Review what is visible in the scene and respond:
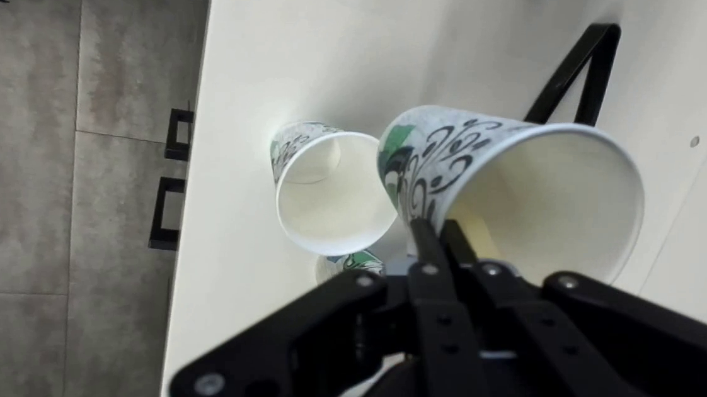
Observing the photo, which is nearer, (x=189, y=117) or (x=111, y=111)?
(x=189, y=117)

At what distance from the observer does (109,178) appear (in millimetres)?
1170

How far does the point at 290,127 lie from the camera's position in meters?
0.37

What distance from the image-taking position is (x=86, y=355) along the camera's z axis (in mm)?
1316

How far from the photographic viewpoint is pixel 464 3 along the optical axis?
400 millimetres

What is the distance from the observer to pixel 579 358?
0.280ft

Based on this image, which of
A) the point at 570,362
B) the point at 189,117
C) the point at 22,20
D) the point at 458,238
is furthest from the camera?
the point at 22,20

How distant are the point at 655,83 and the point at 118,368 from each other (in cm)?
147.9

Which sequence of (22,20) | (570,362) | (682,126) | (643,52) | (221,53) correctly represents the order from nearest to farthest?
(570,362) → (221,53) → (643,52) → (682,126) → (22,20)

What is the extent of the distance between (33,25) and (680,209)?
1249mm

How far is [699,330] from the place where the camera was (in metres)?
0.10

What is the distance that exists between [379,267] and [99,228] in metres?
1.03

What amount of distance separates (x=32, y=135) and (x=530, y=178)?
121.3 centimetres

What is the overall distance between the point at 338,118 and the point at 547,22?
21.6cm

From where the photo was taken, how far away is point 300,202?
0.36 metres

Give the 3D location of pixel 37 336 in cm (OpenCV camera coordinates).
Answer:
(-86.8, 37.9, 125.4)

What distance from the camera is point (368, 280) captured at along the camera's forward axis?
11.8 centimetres

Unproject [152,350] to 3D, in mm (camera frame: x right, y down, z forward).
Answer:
(-605, 460, 1378)

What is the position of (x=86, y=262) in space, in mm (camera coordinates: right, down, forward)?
(-715, 172, 1226)

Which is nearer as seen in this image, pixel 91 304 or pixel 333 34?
pixel 333 34

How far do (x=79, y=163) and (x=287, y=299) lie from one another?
934 millimetres

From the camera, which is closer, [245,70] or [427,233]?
[427,233]

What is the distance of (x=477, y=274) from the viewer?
0.12 meters
